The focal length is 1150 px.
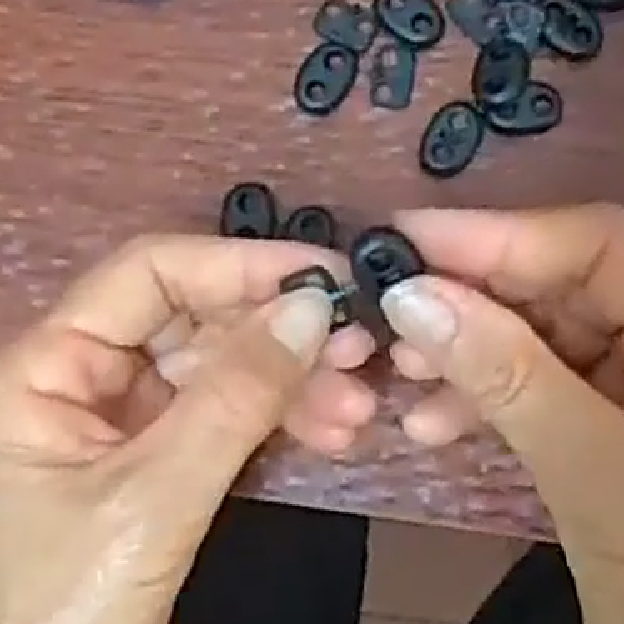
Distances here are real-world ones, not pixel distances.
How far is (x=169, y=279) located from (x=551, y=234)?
83mm

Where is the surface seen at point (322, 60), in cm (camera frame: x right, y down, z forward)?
(0.3, -7.2, 33.0)

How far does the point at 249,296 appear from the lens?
25.9 centimetres

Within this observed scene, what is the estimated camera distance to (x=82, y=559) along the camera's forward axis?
235 millimetres

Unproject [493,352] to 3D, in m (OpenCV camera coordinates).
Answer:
(0.038, 0.009, 0.244)

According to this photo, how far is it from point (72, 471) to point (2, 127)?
5.48 inches

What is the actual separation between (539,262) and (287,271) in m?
0.055

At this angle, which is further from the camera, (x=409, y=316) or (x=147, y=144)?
(x=147, y=144)

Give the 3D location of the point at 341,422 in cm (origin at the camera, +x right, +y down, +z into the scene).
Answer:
(0.7, 2.6, 27.2)

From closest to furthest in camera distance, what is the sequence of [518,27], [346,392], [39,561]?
[39,561]
[346,392]
[518,27]

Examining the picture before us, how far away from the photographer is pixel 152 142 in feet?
1.122

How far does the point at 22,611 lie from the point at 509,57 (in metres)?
0.196

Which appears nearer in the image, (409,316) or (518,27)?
(409,316)

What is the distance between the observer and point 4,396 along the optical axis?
24.2 centimetres

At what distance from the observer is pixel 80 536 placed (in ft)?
0.774

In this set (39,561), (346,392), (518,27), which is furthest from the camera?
(518,27)

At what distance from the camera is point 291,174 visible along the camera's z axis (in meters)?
0.337

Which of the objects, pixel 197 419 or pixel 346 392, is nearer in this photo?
pixel 197 419

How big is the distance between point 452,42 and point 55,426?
17.4 centimetres

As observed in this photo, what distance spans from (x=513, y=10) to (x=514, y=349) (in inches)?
5.01

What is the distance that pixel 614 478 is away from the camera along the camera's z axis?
9.22 inches

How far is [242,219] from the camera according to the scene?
0.325m

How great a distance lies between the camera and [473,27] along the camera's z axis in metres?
0.334
